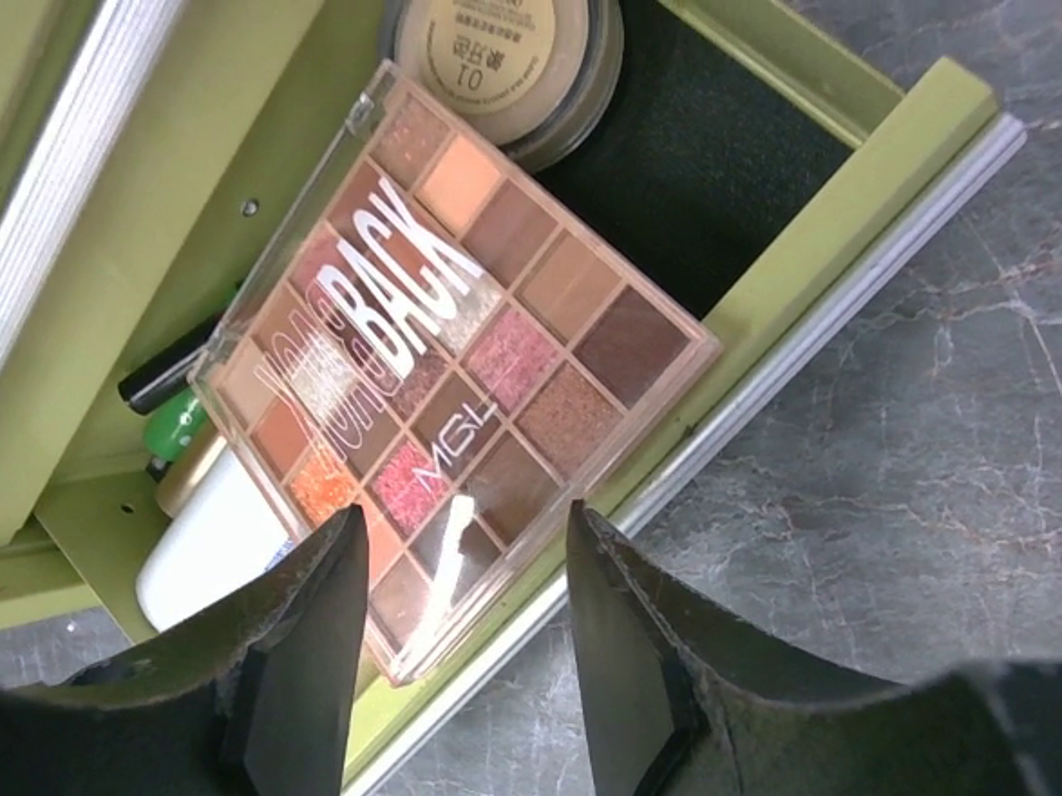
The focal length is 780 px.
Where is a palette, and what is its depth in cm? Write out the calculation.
Pixel: (453, 357)
Endpoints: (282, 516), (556, 203)
Apparent size = √((556 − 282)² + (516 − 203)²) = 416 px
Actual size ≈ 9.8 cm
Depth = focal length × actual size / apparent size = 780 × 9.8 / 416 = 18.4 cm
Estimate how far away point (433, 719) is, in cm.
19.2
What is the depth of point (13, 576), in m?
0.231
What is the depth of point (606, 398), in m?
0.155
